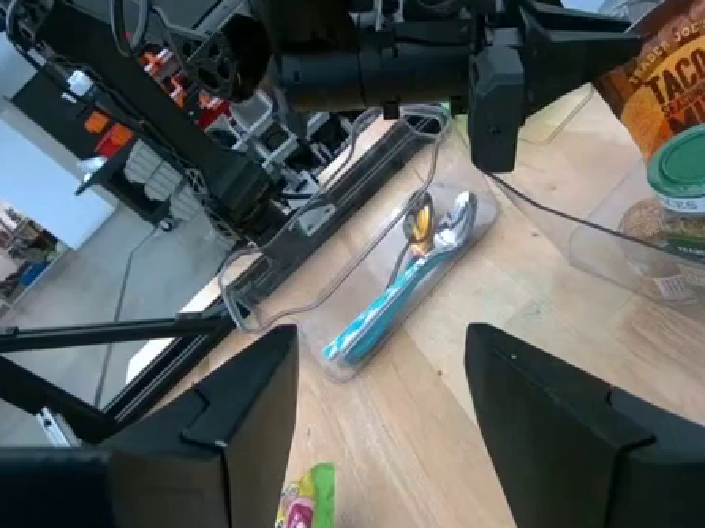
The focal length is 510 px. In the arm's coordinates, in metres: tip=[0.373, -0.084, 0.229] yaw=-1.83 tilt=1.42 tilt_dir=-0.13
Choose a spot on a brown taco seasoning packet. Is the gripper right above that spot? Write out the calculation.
Brown taco seasoning packet: at (678, 64)
Spot straight below the gripper: below the picture
Offset right in the picture ≈ 0.154 m
Offset up in the picture ≈ 0.229 m
Picture right, in the arm's axes = (cos(yaw), sin(yaw)) = (cos(-1.83), sin(-1.83)) = (-0.256, -0.967)
Picture up, in the arm's axes = (-sin(yaw), cos(yaw)) = (0.967, -0.256)
Move = offset right × picture right + offset up × picture up = 0.154 × (-0.256, -0.967) + 0.229 × (0.967, -0.256) = (0.182, -0.208) m
Target = tip + move = (0.373, -0.084) + (0.182, -0.208) = (0.555, -0.292) m
Distance to move = √(0.182² + (-0.208)²) = 0.276 m
Lined up (within 0.02 m)? 0.276 ≥ 0.02, so no
